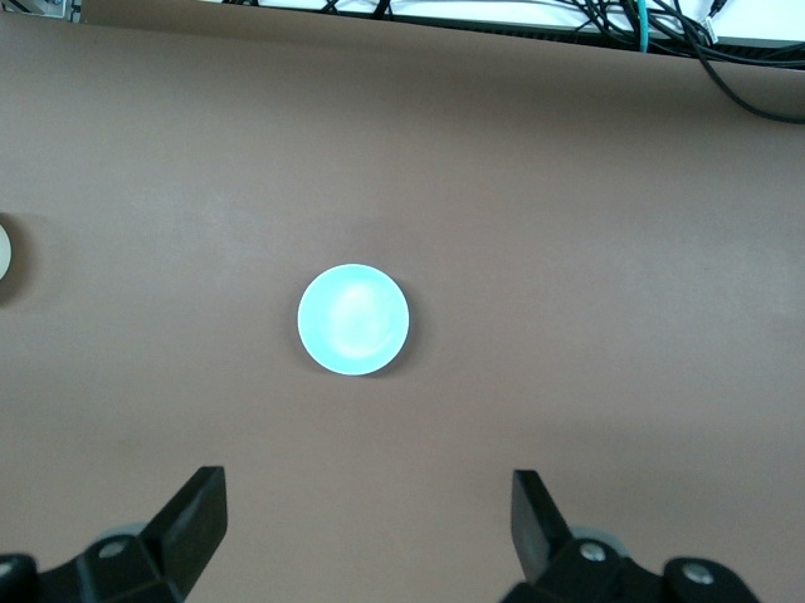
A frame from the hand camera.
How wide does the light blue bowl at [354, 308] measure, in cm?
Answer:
Looks like 12 cm.
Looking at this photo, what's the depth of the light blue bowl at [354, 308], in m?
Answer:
Its depth is about 0.56 m.
